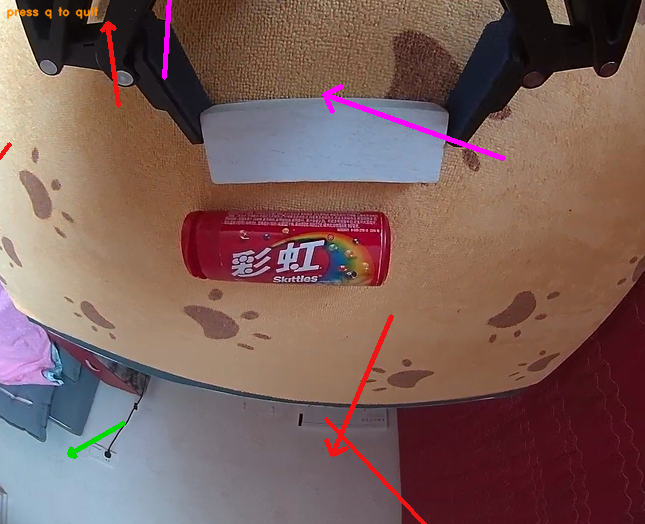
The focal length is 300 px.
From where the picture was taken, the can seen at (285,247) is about 4.8 inches away.
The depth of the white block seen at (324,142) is 4.0 inches.
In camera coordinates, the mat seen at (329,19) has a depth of 3.2 inches.
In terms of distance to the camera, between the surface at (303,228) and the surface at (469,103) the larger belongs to the surface at (303,228).
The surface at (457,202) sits 5.2 inches from the camera.
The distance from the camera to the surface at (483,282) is 6.6 inches.
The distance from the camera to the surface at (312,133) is 3.9 inches.
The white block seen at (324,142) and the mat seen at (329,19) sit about 1.8 inches from each other.
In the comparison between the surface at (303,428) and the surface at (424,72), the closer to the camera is the surface at (424,72).
